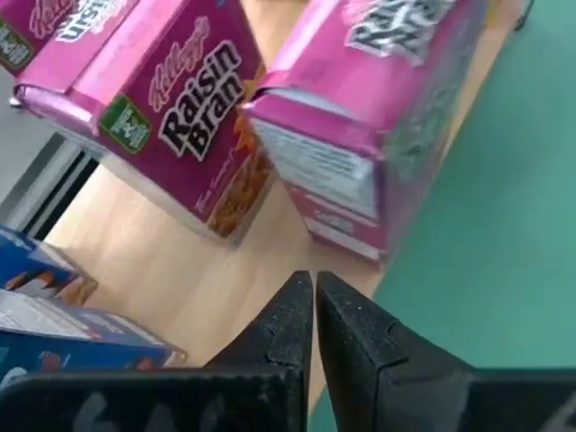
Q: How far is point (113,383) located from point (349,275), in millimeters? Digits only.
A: 173
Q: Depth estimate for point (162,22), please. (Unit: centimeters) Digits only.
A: 11.6
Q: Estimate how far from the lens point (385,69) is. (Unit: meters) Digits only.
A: 0.092
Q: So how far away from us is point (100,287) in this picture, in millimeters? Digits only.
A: 224
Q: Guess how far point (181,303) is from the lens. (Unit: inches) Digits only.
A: 8.3
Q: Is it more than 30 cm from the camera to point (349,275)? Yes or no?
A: No.
